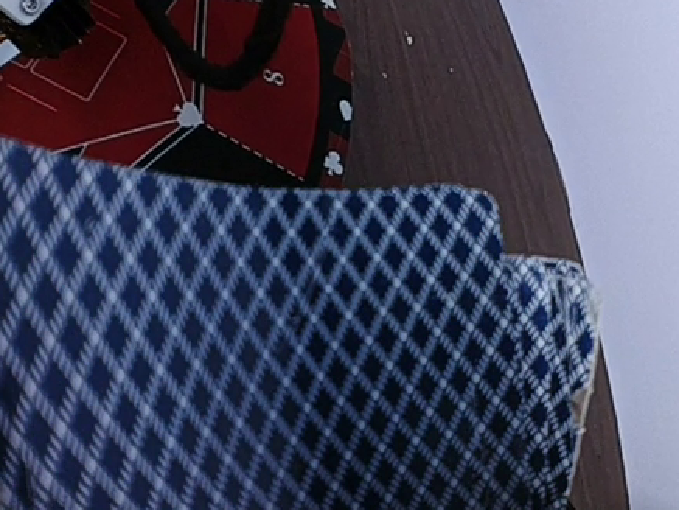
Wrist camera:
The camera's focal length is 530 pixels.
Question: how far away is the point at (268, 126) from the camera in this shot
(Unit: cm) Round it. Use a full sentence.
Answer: From where the picture was taken, the point at (268, 126) is about 30 cm away.

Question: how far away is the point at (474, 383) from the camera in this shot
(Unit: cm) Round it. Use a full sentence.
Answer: From where the picture was taken, the point at (474, 383) is about 6 cm away.

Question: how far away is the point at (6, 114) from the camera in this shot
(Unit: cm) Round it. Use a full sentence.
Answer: From where the picture was taken, the point at (6, 114) is about 21 cm away.

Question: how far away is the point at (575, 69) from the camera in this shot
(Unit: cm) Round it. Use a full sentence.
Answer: From where the picture was taken, the point at (575, 69) is about 47 cm away.

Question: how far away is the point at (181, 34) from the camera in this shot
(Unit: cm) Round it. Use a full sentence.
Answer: From where the picture was taken, the point at (181, 34) is about 27 cm away.

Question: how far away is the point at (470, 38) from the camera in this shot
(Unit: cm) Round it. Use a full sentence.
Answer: From where the picture was taken, the point at (470, 38) is about 45 cm away.

